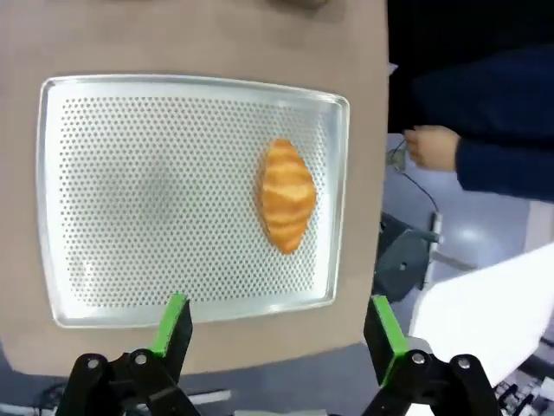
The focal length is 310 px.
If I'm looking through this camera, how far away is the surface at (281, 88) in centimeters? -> About 38.2 centimeters
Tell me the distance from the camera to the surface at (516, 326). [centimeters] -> About 86.6 centimeters
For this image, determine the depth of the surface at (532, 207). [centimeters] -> About 240.7 centimeters
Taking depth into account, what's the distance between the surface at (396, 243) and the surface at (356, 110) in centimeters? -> About 82.1 centimeters
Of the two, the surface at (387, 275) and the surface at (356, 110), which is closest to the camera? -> The surface at (356, 110)
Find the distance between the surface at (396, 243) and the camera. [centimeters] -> About 113.9 centimeters
